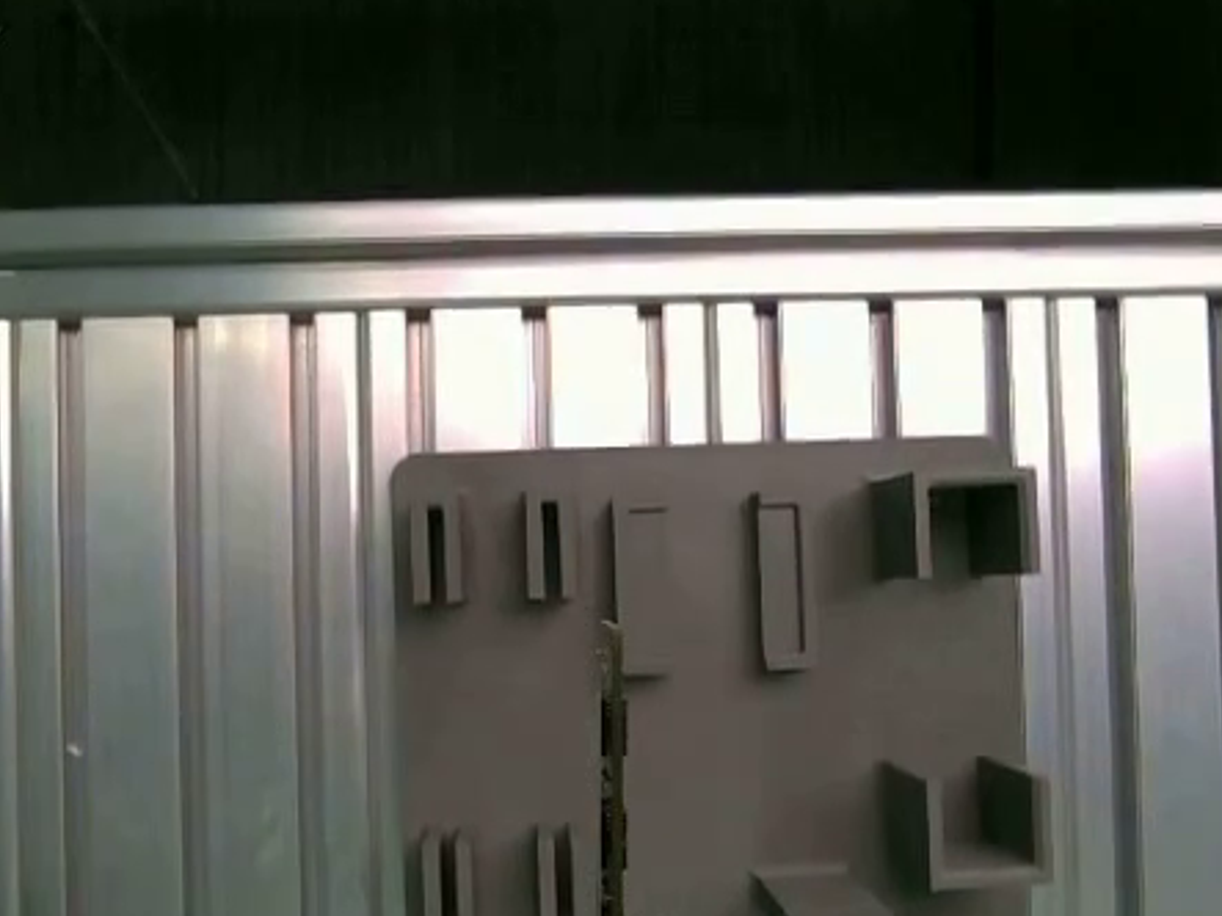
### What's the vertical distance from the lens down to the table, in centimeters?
Approximately 36.9cm

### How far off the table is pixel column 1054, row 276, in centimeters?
Approximately 0.0cm

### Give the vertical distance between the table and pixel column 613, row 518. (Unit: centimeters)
Approximately 1.8cm

